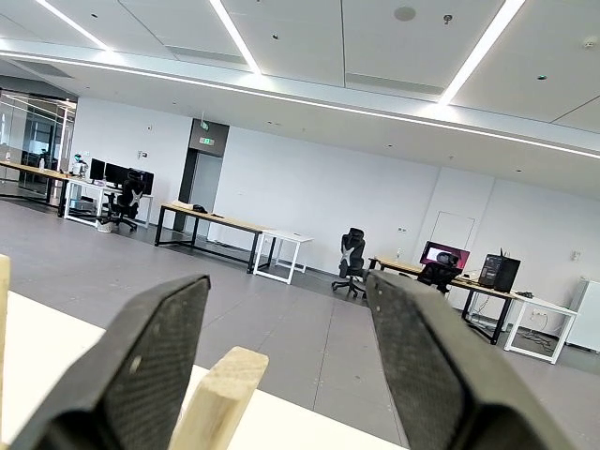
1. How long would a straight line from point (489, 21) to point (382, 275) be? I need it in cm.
274.3 centimetres.
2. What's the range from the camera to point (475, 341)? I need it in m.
0.060 metres.
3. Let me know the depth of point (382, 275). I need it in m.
0.090 metres.
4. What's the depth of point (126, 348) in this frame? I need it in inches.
2.3 inches.
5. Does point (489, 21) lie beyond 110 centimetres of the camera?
Yep.
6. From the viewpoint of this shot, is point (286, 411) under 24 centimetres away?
Nope.
